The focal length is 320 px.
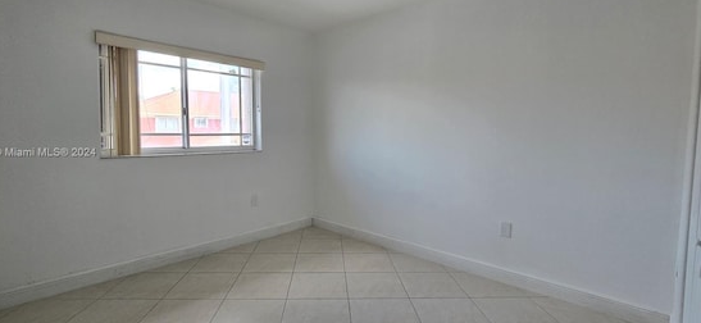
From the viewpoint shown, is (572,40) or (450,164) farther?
(450,164)

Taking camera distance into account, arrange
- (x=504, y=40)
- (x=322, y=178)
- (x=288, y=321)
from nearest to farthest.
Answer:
1. (x=288, y=321)
2. (x=504, y=40)
3. (x=322, y=178)

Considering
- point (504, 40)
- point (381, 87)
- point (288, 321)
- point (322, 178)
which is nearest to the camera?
point (288, 321)

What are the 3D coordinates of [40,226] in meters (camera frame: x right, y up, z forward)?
(-2.15, -0.45, 2.19)

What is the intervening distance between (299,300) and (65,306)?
1538 mm

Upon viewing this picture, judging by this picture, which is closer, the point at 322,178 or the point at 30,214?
the point at 30,214

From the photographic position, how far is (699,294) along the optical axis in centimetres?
139

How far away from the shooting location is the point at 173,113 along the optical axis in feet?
9.44

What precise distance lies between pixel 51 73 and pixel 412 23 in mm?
2836

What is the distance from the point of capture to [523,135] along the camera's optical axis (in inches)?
95.6

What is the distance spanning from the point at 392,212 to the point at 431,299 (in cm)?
109

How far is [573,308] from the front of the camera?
2230mm

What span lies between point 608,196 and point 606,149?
31 cm

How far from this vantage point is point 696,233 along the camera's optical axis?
4.96ft

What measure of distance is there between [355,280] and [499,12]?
2.37 meters

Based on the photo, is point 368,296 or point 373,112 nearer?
point 368,296

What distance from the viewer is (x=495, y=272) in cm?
263

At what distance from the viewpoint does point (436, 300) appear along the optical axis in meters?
2.31

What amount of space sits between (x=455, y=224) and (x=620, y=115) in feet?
4.55

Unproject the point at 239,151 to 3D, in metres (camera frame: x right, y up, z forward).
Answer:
(-1.16, 0.10, 3.32)

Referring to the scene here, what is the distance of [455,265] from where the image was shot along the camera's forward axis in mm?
2849

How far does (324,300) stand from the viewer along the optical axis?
7.50ft

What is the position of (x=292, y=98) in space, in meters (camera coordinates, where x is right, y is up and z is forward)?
(-0.68, 0.75, 3.74)
